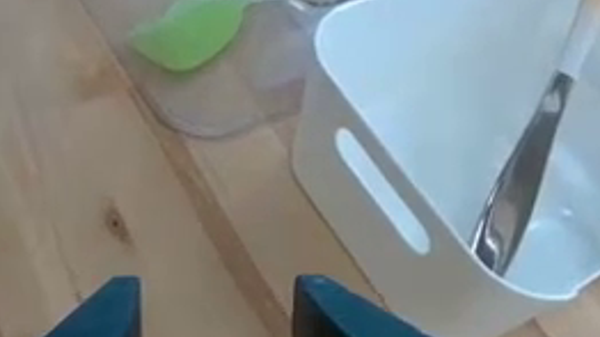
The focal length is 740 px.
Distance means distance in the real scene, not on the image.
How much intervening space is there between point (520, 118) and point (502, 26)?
4.4 centimetres

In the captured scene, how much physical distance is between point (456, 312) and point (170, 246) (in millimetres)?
120

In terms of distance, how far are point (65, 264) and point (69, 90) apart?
0.308ft

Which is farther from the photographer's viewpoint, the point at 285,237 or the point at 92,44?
the point at 92,44

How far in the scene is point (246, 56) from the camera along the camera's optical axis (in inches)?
15.41

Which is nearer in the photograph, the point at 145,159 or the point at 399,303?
the point at 399,303

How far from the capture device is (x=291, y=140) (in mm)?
369

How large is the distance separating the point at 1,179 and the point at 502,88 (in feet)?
0.790

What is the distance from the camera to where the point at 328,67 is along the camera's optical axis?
0.955 ft

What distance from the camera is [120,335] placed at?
81 millimetres

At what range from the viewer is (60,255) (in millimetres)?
308

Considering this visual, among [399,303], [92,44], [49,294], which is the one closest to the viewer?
[49,294]

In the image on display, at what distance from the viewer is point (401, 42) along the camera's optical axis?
34.4 cm

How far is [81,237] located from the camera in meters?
0.315

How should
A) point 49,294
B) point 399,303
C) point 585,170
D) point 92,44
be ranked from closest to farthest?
point 49,294 < point 399,303 < point 92,44 < point 585,170

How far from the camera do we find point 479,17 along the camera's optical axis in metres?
0.366

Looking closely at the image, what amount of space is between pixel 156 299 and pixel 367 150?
10.7 cm

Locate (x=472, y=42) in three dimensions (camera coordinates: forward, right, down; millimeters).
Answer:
(373, 79, -59)

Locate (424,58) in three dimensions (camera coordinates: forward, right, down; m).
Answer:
(0.362, 0.055, -0.051)

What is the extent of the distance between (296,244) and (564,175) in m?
0.147

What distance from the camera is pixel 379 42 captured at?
0.333m

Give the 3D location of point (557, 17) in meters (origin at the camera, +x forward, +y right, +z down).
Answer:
(0.376, 0.117, -0.070)

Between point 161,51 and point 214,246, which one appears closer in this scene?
point 214,246
